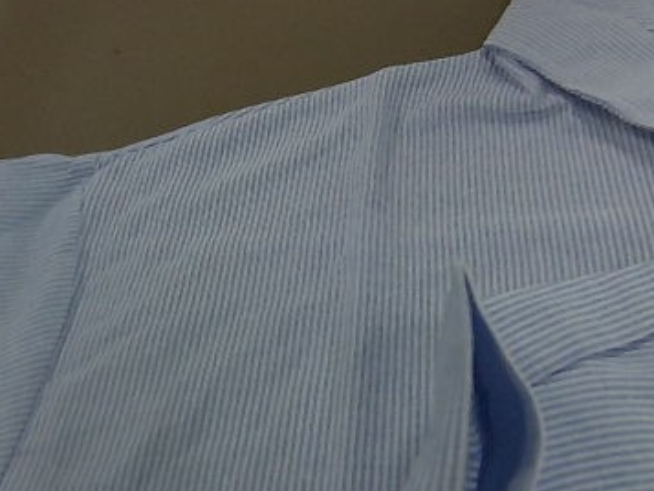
Depth estimate for the spot at (504, 125), please. Measure in cm. 33.4 centimetres or so.
Depth estimate for the spot at (8, 220), please. Measure in cm. 34.8 centimetres or so.
Depth estimate for the spot at (257, 116), please. Measure in cm. 36.2 centimetres or so.
Depth estimate for the spot at (191, 90), please. Measure in cm. 38.8 centimetres or so.
Depth estimate for the spot at (442, 158), please. Measure in cm. 33.0 centimetres or so.
Depth estimate for the spot at (180, 367), please. Measure in cm. 28.5 centimetres or so.
Range to the spot at (596, 420), in cm? Approximately 23.3 centimetres.
